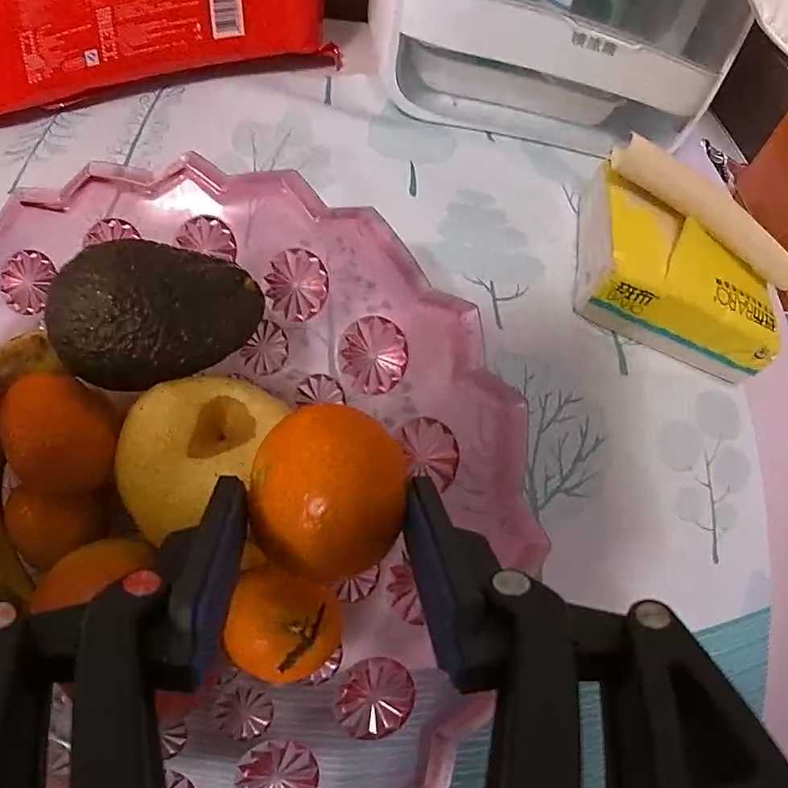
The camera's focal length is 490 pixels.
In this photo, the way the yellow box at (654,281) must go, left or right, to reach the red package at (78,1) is left.
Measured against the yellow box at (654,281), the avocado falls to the left in the image.
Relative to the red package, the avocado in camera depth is closer.
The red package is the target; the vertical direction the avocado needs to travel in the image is up.
